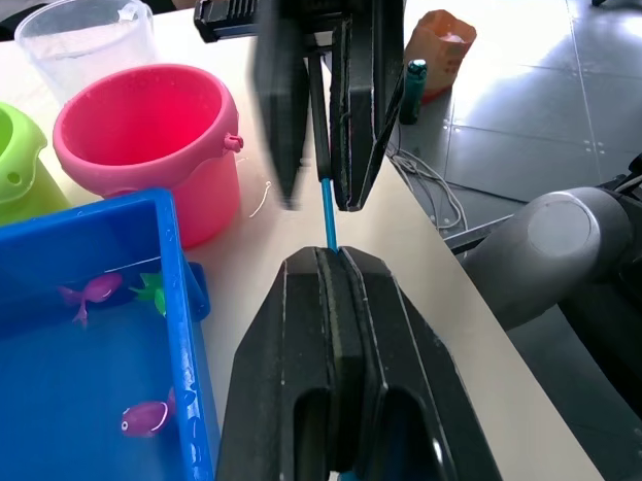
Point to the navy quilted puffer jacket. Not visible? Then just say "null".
null
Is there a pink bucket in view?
yes
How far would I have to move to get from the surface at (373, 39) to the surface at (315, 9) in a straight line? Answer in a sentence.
The actual distance between the surface at (373, 39) and the surface at (315, 9) is close to 30 mm.
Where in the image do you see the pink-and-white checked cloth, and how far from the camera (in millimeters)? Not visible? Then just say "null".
null
